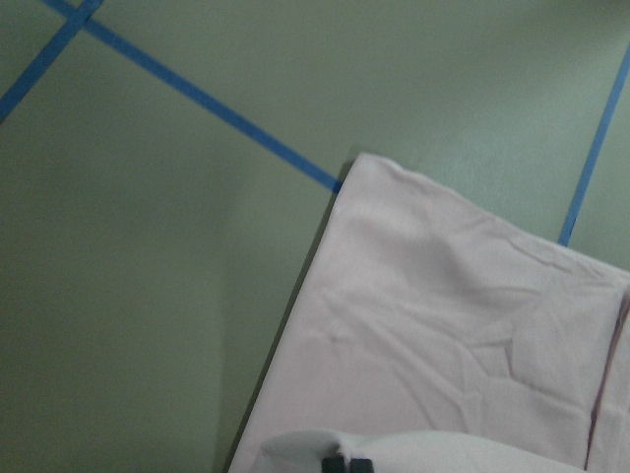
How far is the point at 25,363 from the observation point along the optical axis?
0.878 ft

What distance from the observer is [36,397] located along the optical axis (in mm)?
266

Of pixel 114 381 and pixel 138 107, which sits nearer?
pixel 114 381

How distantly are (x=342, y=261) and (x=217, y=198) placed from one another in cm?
9.8

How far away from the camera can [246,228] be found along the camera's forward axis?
31.3 centimetres

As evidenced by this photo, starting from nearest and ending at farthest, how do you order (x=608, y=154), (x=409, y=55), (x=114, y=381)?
(x=114, y=381) < (x=409, y=55) < (x=608, y=154)

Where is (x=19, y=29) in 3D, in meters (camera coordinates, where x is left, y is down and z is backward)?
(0.194, -0.138, -0.298)

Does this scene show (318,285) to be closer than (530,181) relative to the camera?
Yes

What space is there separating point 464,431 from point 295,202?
0.204m

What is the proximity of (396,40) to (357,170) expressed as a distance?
119 mm

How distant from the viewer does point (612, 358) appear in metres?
0.374

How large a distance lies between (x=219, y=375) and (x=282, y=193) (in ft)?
0.424

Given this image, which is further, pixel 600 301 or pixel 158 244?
pixel 600 301

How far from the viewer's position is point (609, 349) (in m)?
0.376

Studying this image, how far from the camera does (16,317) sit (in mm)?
270

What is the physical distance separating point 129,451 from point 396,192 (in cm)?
24.8

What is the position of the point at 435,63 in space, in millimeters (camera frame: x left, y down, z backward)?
(-99, -145, -378)

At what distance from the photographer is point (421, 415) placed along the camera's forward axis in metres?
0.323

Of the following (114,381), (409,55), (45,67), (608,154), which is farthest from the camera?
(608,154)

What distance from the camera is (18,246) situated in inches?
10.90

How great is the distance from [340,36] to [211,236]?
18.7 cm

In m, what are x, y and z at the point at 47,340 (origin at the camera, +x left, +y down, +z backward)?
(0.160, 0.060, -0.273)

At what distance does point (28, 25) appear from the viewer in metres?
0.300
